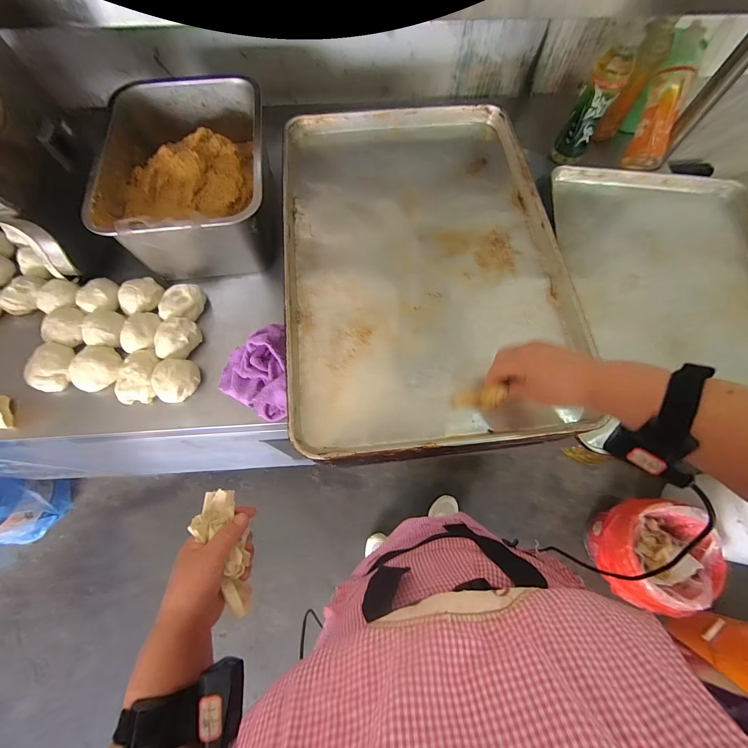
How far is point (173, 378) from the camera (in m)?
0.526
